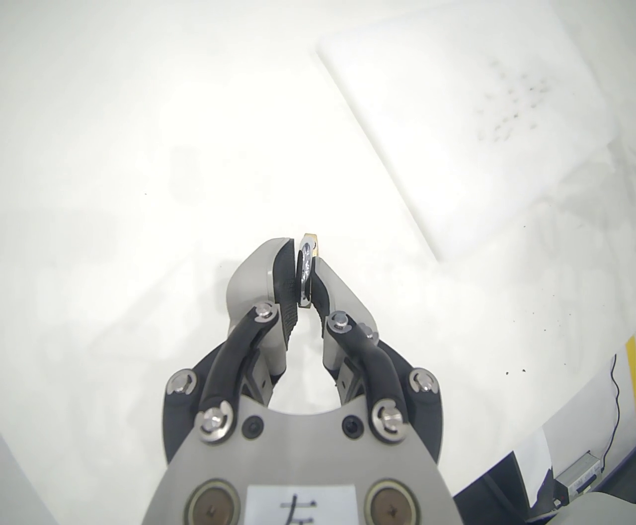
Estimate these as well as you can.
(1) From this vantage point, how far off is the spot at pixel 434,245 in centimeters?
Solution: 19.3 cm
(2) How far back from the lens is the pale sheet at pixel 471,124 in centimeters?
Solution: 19.9 cm
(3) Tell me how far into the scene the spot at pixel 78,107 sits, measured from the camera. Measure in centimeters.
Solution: 15.0 cm
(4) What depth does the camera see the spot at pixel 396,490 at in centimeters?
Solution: 4.9 cm
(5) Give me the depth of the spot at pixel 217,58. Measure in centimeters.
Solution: 16.6 cm
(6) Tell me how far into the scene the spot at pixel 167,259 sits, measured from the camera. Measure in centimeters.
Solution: 16.0 cm
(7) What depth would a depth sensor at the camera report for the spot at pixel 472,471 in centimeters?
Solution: 20.1 cm
